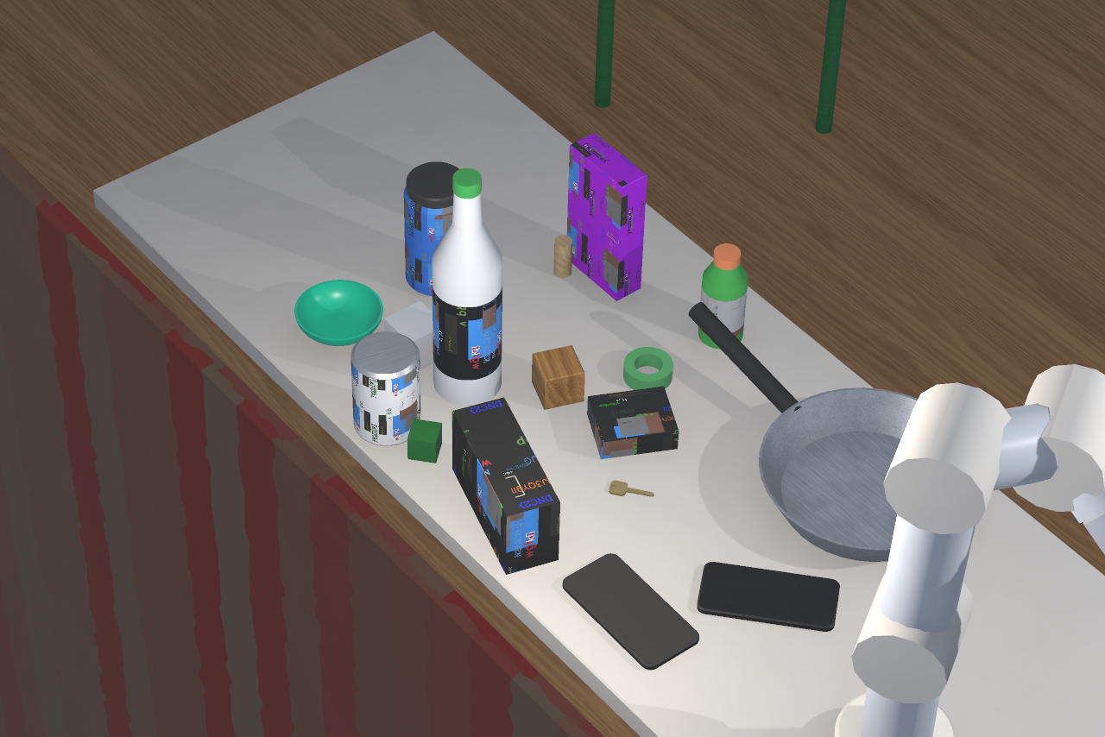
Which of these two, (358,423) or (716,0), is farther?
(716,0)

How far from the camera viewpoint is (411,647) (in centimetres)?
230.8

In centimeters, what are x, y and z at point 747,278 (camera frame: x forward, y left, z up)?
(321.7, -21.8, 10.1)

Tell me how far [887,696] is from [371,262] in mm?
934

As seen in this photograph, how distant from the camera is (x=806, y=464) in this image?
10.271 ft

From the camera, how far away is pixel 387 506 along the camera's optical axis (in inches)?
166.99

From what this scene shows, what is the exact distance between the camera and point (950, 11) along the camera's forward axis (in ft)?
16.813

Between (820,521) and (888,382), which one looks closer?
(820,521)

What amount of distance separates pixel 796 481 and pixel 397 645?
34.66 inches

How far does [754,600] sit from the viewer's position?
2.984m

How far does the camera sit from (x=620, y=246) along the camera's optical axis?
325.7 centimetres

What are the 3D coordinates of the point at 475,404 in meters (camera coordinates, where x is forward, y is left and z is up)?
(3.190, 0.086, -0.040)

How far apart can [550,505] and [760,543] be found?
0.244 metres

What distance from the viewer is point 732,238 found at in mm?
4680

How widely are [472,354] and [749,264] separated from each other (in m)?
1.562

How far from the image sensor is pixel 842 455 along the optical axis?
3.142 m

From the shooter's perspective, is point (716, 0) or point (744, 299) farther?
point (716, 0)
